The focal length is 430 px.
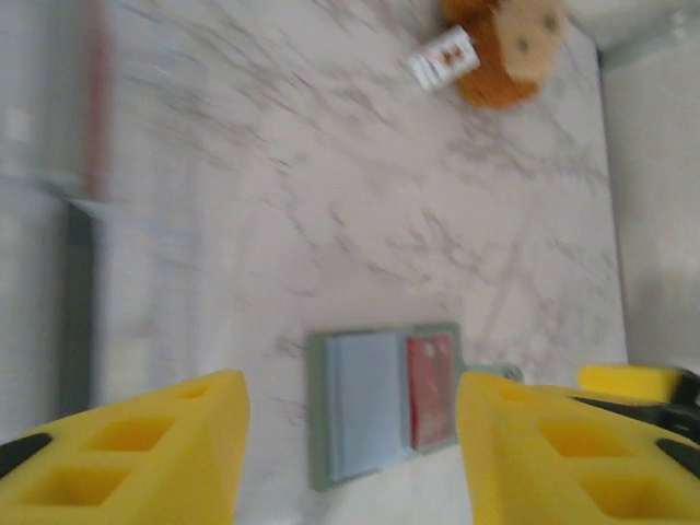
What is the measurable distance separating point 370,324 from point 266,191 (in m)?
0.126

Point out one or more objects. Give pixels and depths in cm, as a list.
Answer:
- blurred thin red strip (96, 109): 23.1 cm
- card holder (361, 405): 30.1 cm
- white tag (443, 57): 38.6 cm

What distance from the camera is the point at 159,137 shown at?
25.0 cm

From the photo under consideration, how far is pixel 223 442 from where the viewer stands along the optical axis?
79mm

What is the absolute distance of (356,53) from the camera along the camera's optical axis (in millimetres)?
353

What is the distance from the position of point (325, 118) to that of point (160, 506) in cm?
30.5

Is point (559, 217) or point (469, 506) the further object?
point (559, 217)

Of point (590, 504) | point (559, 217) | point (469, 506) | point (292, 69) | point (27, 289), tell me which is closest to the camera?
point (590, 504)

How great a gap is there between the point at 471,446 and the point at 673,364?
722 millimetres

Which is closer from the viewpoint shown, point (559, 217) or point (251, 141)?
point (251, 141)

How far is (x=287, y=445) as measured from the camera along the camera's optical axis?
276 mm

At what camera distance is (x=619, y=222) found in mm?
703

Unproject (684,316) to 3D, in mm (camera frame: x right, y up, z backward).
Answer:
(493, -82, -623)

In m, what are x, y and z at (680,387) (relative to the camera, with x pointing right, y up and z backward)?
(0.221, -0.084, -0.282)

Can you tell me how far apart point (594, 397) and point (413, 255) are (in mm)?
179

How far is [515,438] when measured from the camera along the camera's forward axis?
6.4 centimetres

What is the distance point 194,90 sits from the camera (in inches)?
10.47

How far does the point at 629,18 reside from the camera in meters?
0.641
